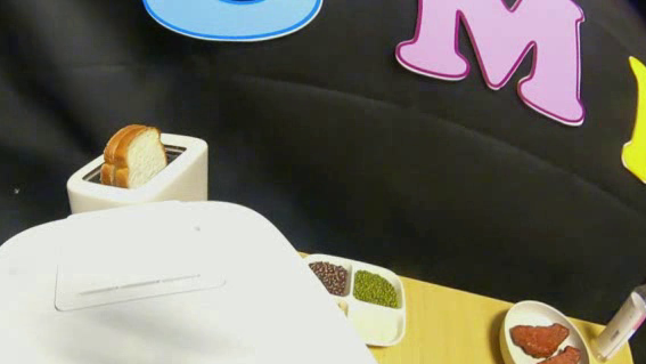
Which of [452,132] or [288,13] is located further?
[452,132]

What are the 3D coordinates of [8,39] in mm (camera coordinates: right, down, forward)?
(-508, -347, 440)

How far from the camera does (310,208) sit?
0.610 metres

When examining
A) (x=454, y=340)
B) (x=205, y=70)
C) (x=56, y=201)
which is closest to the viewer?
(x=454, y=340)

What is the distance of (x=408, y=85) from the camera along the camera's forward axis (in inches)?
20.88

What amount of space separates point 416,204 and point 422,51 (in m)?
0.274

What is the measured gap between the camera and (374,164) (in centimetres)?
58.0

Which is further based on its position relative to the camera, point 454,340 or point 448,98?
point 448,98

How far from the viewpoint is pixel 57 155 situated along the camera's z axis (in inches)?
21.62

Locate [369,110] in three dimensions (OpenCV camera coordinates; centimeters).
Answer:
(7.8, -12.2, 54.6)

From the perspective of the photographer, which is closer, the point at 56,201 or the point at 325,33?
the point at 325,33

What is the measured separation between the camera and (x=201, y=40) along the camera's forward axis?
0.494 metres

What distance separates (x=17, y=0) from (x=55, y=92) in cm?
23.3

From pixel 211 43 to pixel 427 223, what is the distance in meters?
0.466

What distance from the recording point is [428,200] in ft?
1.972

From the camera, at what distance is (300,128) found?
55.6 cm

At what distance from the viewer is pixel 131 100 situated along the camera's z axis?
0.524 metres

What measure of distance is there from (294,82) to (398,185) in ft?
0.780

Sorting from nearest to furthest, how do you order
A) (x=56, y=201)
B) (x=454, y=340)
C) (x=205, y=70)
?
(x=454, y=340)
(x=205, y=70)
(x=56, y=201)

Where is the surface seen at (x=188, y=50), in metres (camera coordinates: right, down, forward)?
(-0.179, -0.233, 0.499)

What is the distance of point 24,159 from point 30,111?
0.400ft

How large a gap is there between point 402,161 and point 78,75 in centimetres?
55.0

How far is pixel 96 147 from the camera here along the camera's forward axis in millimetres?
551
